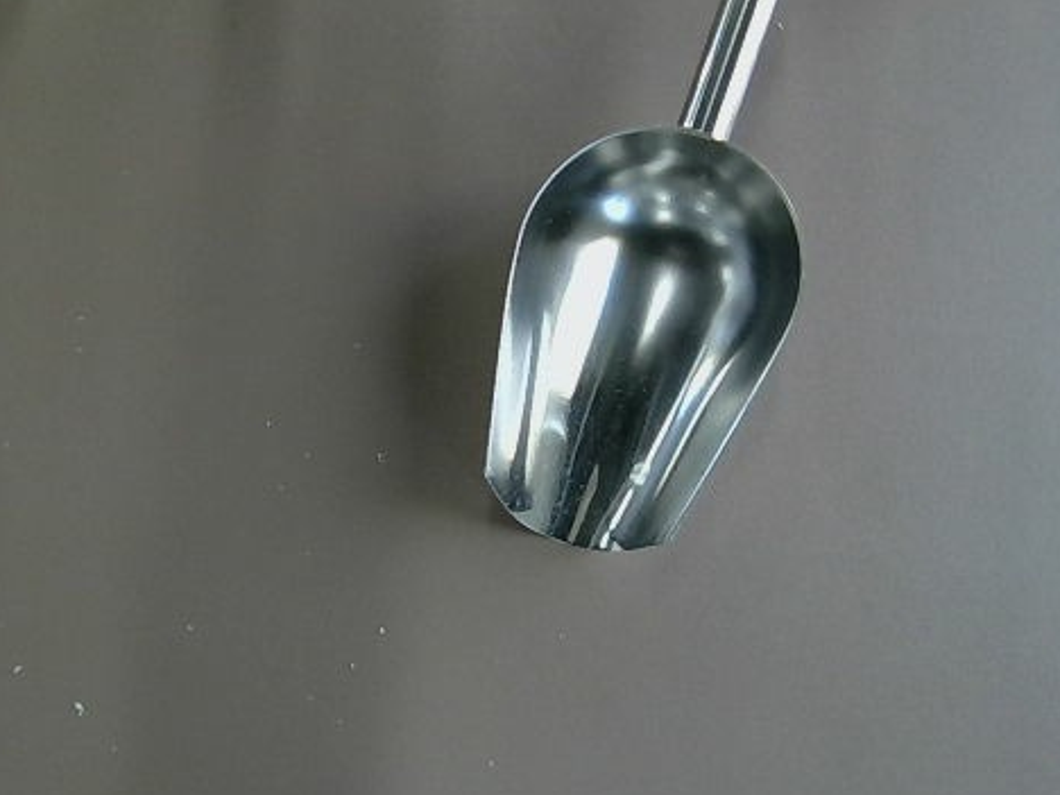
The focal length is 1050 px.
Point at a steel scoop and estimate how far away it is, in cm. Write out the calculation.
Location: (646, 370)
Edge pixels: (540, 191), (797, 232)
Apparent span = sqrt((797 - 540)**2 + (232 - 191)**2) = 260 px
True span ~ 8.7 cm
Depth = focal length * true span / apparent span = 1050 * 8.7 / 260 = 35.1 cm
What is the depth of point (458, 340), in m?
0.391
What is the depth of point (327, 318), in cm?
39.4
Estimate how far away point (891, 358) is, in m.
0.386
